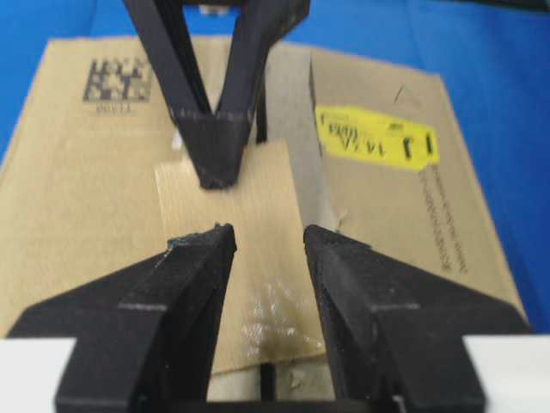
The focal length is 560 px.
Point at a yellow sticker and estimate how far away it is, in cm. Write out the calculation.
Position in the image: (373, 138)
Edges: (317, 126), (438, 151)
Apparent span = √((438 − 317)² + (151 − 126)²) = 124 px
Physical span ≈ 6.0 cm
Depth = focal length × physical span ÷ apparent span = 560 × 6.0 ÷ 124 = 27.1 cm
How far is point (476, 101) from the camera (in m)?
0.478
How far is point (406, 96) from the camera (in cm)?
28.9
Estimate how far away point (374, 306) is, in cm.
9.5
